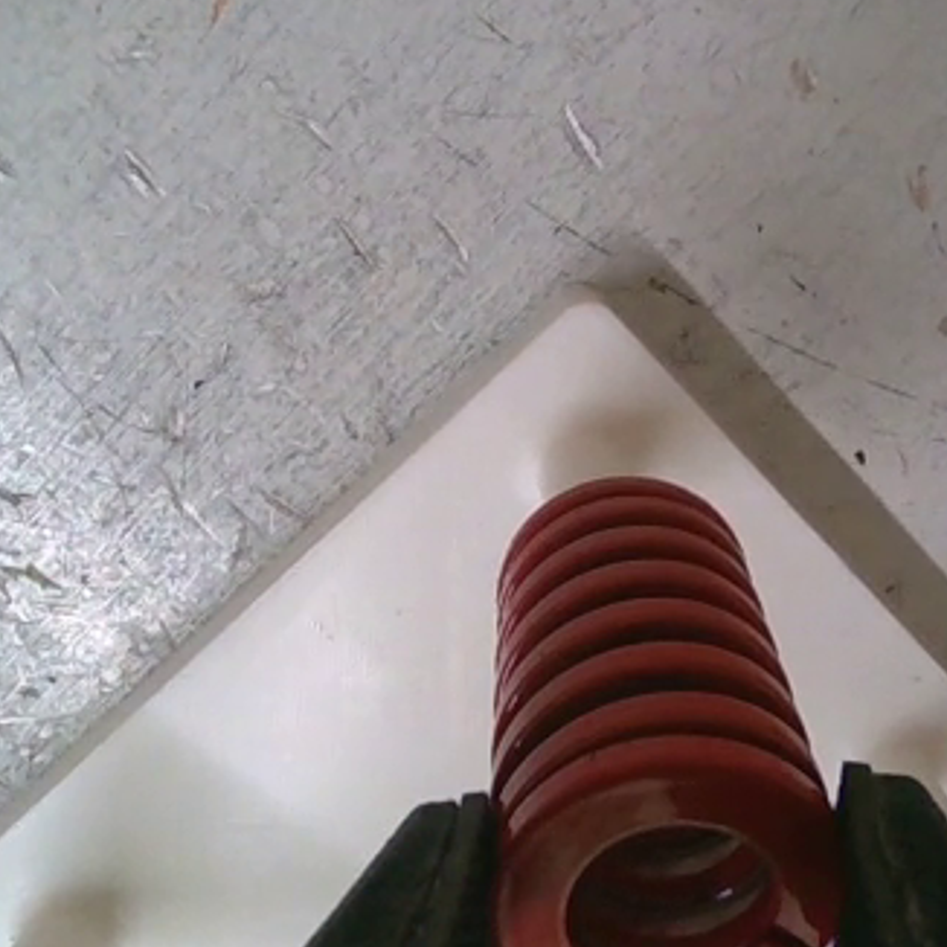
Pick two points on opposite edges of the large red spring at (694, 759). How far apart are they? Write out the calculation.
Real size: about 2.7 cm
Endpoints: (494, 763), (811, 757)
Size in pixels = sqrt((811 - 494)^2 + (763 - 757)^2) = 317 px
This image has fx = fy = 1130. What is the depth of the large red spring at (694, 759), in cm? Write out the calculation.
Distance from the camera = focal length * real size / size in pixels = 1130 * 2.7 / 317 = 9.6 cm
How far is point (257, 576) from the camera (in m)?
0.187
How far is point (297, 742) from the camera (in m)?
0.184
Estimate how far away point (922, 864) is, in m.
0.073
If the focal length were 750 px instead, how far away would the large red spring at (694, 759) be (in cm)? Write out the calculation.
Distance from the camera = focal length * real size / size in pixels = 750 * 2.7 / 317 = 6.4 cm
